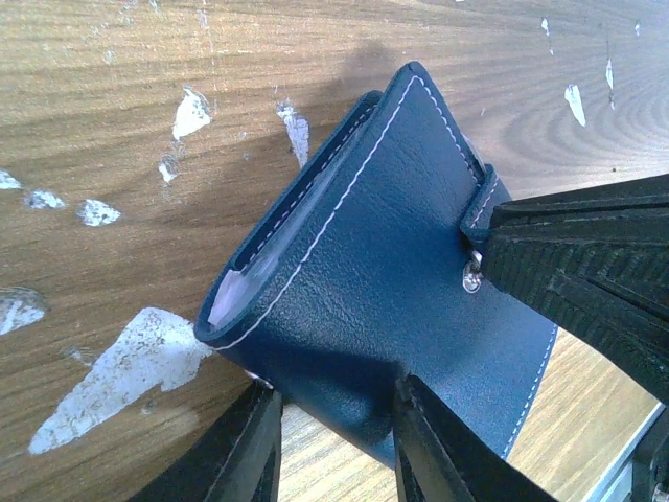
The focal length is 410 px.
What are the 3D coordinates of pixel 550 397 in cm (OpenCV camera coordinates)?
(9.9, 6.5, 18.6)

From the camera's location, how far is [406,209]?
0.09 meters

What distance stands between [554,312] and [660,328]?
2.2cm

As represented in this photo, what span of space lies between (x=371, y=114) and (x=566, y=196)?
0.154 feet

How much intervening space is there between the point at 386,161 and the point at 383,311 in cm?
3.2

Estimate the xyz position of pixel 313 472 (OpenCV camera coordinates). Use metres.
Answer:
(-0.005, 0.058, 0.109)

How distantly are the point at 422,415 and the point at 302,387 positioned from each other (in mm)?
23

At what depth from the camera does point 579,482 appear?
0.22 meters

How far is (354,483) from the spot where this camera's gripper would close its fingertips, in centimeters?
4.0

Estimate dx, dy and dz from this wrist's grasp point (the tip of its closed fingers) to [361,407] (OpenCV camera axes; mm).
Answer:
(5, -2, -8)

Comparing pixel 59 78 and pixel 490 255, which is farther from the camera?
pixel 490 255

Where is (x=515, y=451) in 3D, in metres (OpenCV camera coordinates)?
(0.078, 0.083, 0.173)

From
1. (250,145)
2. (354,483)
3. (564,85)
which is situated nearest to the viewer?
(250,145)

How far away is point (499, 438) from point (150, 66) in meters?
0.13

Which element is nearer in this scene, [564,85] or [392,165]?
[392,165]

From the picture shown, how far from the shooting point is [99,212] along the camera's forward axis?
73mm

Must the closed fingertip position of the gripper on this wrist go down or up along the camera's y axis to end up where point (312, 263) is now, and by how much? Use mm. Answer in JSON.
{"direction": "up", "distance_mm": 33}

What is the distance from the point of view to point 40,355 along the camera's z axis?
70 millimetres

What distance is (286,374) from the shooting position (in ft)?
0.25

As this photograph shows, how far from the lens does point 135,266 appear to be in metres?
0.08

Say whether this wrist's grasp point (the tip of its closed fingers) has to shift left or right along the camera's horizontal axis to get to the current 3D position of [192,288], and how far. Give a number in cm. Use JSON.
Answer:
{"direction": "left", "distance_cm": 3.0}

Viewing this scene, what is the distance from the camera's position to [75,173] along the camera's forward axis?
0.07m

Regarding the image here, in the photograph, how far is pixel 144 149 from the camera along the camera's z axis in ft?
0.25

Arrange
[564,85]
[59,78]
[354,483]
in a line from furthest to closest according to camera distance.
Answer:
[564,85], [354,483], [59,78]

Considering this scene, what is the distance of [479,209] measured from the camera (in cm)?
10.6

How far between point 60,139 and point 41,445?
5.3 centimetres

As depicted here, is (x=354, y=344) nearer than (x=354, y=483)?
Yes
